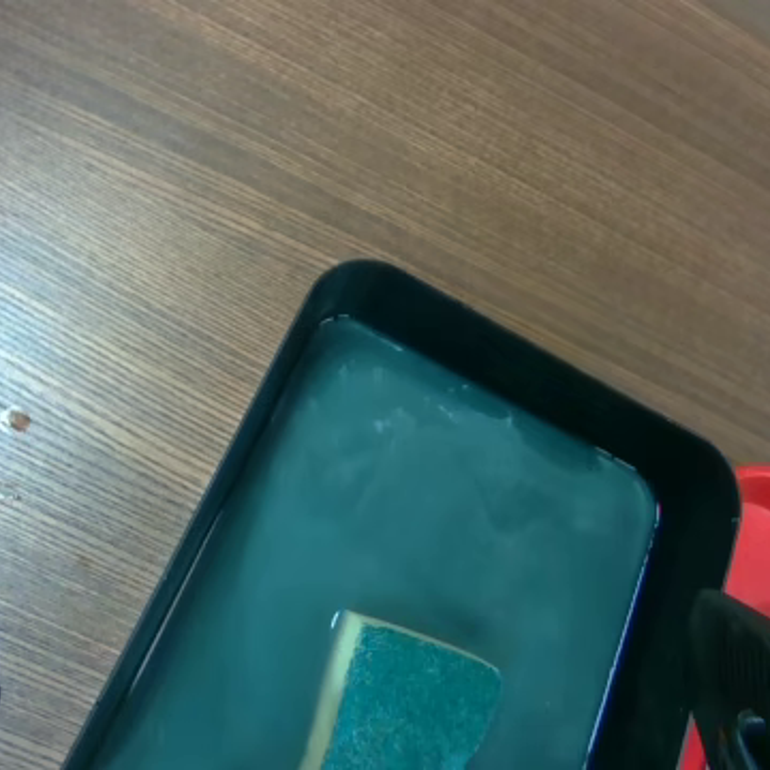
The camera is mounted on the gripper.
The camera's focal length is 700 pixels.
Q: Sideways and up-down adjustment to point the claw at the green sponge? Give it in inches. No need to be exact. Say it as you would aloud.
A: One inch to the right, five inches down
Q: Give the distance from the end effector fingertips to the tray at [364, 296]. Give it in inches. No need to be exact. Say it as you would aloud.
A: Seven inches
